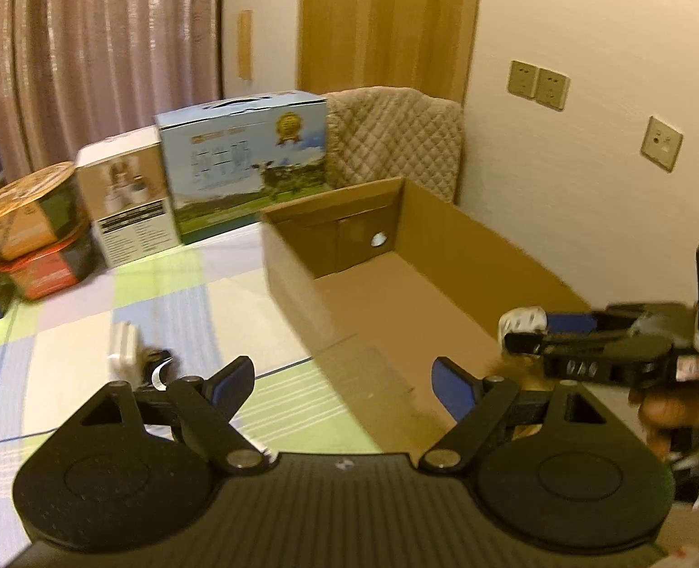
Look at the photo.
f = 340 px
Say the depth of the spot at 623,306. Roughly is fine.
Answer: Somewhere near 8 in.
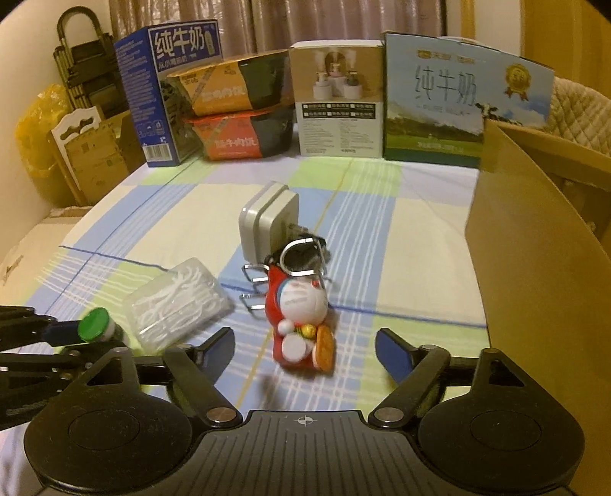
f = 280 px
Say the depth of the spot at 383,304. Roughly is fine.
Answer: Somewhere near 9 in.
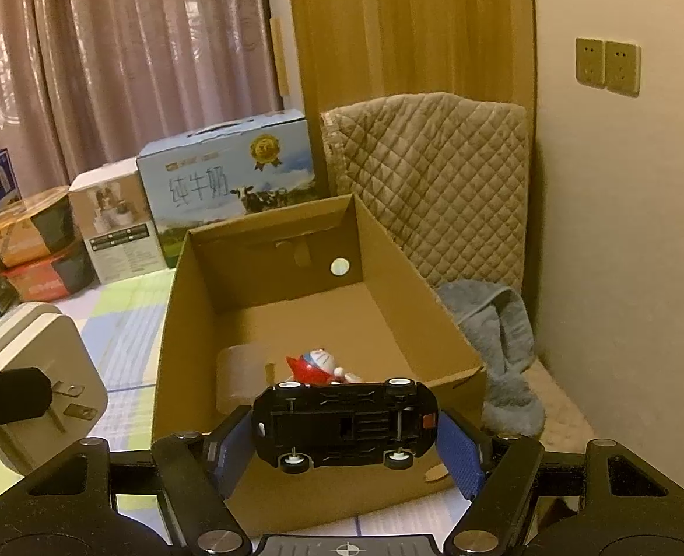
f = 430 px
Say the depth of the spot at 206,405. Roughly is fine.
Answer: Somewhere near 15 in.
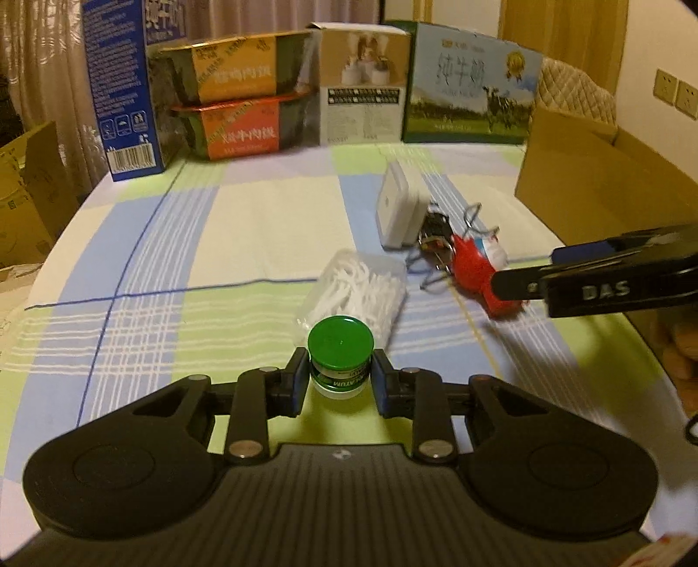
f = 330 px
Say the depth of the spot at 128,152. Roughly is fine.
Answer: Somewhere near 14 in.
